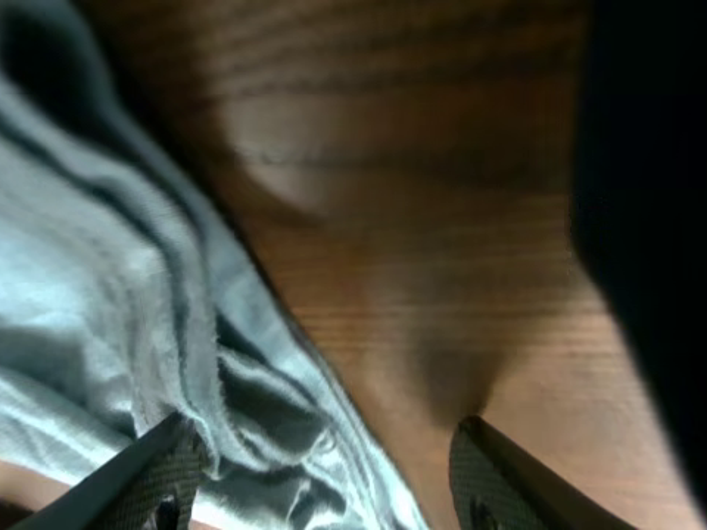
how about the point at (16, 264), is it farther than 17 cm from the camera No.
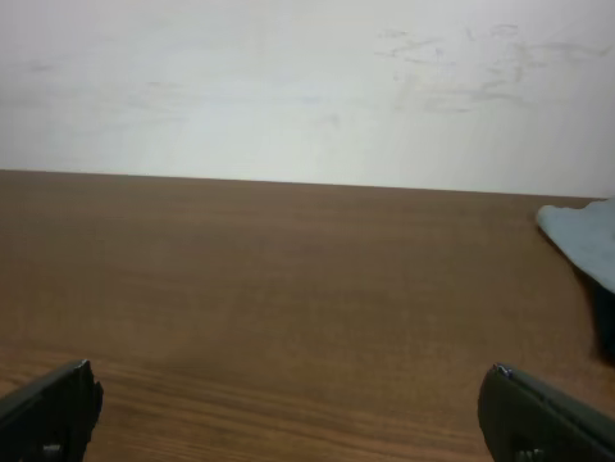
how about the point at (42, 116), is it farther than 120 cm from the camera No.
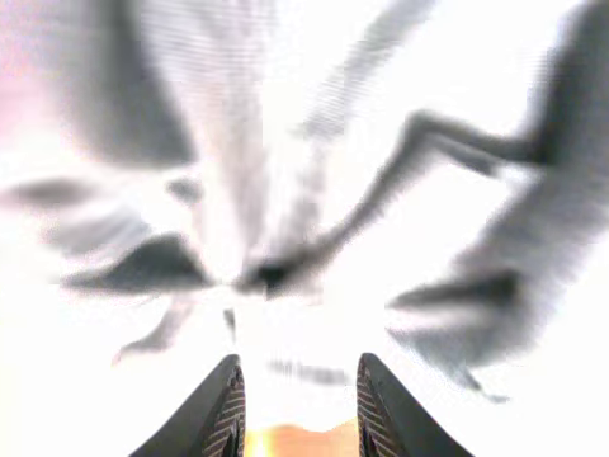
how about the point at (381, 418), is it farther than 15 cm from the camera No.
